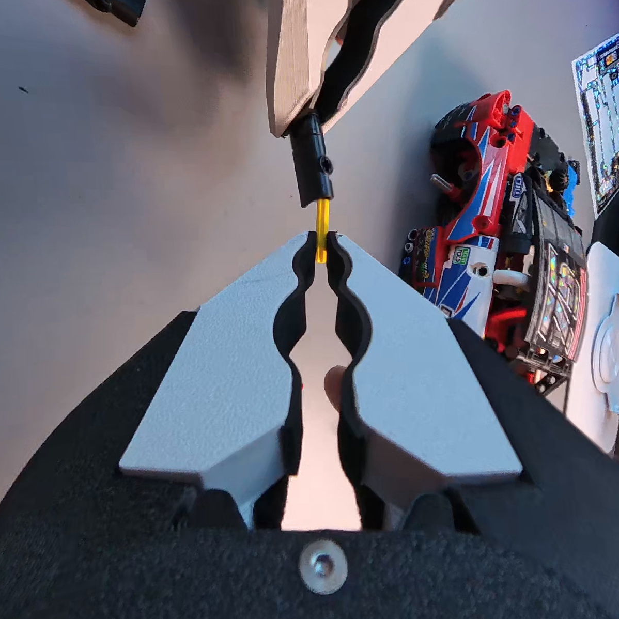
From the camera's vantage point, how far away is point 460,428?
0.071 metres

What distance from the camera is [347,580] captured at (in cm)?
5.2

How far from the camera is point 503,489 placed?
6.3cm

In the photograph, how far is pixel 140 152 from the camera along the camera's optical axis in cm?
15.3

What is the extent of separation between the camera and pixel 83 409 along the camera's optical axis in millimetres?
76

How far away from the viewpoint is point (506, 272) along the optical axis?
21.6 cm

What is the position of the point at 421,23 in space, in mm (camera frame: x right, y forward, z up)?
(41, 142, 105)

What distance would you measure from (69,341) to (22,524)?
9.9cm

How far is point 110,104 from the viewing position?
0.145m

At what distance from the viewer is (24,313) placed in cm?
13.9

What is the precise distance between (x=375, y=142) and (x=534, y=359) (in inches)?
5.68

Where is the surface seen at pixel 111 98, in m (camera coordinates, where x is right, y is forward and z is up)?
(-0.070, 0.145, 0.075)

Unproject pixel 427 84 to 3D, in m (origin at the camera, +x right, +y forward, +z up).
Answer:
(0.073, 0.244, 0.140)

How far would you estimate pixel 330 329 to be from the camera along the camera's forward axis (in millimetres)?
219
